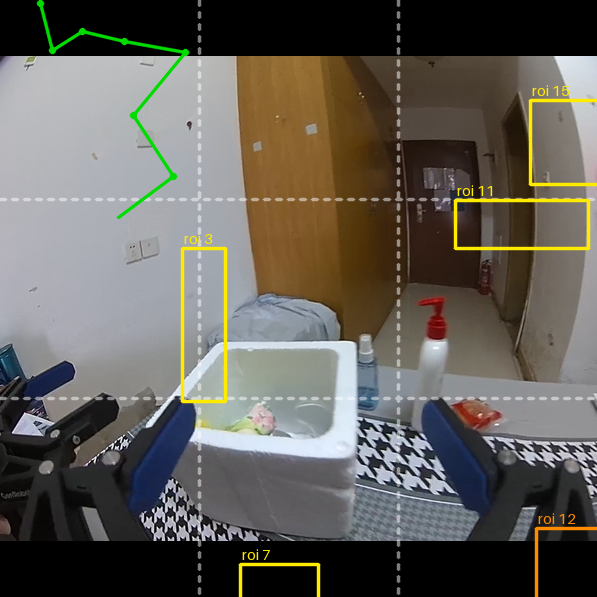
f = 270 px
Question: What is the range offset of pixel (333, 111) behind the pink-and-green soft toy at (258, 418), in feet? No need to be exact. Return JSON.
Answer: {"value_ft": 3}

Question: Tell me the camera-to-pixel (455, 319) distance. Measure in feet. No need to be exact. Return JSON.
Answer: {"value_ft": 8}

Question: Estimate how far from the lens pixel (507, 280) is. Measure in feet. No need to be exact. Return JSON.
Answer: {"value_ft": 7}

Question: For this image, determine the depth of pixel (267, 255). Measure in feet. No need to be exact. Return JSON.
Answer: {"value_ft": 6}

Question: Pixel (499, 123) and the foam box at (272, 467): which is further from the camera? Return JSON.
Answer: {"value": "pixel (499, 123)"}

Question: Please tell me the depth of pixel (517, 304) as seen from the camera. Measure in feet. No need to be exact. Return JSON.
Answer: {"value_ft": 7}

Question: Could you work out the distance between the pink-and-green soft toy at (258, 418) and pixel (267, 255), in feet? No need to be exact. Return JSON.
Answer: {"value_ft": 5}

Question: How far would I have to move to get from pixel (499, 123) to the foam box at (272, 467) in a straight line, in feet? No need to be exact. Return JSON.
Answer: {"value_ft": 11}

